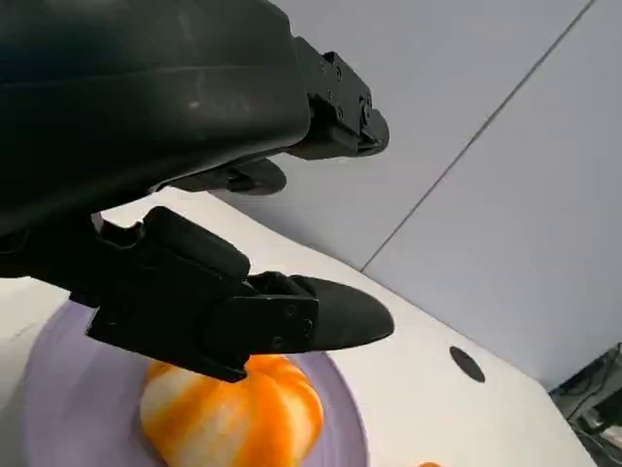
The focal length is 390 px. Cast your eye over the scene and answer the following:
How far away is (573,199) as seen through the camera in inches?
17.75

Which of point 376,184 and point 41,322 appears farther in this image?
point 376,184

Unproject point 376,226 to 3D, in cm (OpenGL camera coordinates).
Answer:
(7.7, 1.1, -49.4)

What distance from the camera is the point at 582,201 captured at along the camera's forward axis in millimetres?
451

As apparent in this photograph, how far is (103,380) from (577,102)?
19.32 inches

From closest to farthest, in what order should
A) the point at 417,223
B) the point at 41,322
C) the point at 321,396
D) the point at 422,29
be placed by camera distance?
the point at 41,322 → the point at 321,396 → the point at 422,29 → the point at 417,223

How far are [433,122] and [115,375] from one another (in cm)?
38.4

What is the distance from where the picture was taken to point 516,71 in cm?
39.5

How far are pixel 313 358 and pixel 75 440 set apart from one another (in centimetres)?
16.6

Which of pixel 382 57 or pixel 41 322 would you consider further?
pixel 382 57

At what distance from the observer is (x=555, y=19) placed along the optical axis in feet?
1.217

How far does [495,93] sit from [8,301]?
1.494 feet

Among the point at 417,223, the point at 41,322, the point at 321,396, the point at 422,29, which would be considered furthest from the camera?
the point at 417,223

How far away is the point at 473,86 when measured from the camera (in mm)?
405

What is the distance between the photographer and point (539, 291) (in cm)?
51.6

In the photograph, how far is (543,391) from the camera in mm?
583

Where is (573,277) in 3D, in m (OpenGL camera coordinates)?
(0.339, -0.056, -0.500)

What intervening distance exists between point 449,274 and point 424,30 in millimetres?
304

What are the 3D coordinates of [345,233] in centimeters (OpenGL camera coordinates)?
(3.8, 0.1, -50.2)

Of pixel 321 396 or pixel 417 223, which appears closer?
pixel 321 396

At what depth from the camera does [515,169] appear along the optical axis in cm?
44.3

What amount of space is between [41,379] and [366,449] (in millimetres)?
189

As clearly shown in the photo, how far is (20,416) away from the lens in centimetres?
17.5
